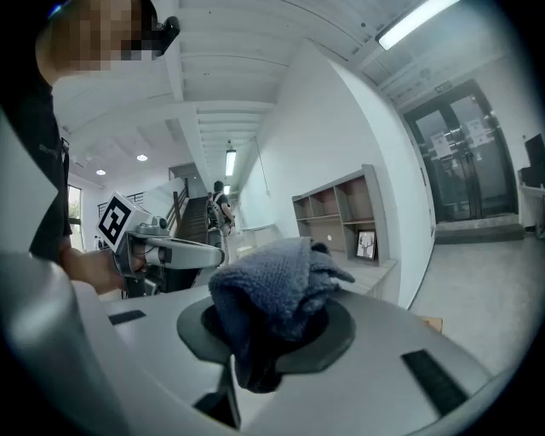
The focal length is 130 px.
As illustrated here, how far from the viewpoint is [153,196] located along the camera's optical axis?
2.913m

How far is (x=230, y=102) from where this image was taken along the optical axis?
139.8cm

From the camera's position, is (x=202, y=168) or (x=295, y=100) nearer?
(x=295, y=100)

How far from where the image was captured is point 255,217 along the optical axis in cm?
353.4

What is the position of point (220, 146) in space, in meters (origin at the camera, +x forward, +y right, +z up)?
(2.538, -1.109, 1.502)

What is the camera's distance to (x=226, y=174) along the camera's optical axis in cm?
330.2

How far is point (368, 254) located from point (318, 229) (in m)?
0.594

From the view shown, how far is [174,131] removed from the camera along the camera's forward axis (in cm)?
293.2

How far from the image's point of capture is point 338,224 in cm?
104.5

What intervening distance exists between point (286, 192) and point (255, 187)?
149.9 centimetres

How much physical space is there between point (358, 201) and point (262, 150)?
204.3 cm

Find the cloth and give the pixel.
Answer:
[277,289]

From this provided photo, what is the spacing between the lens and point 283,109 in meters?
1.443

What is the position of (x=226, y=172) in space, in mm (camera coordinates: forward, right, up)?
(3195, -1168, 1099)

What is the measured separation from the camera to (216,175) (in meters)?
3.884

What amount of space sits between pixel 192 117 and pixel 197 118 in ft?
0.986

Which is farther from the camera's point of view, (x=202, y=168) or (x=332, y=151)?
(x=202, y=168)

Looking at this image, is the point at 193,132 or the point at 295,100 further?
the point at 193,132
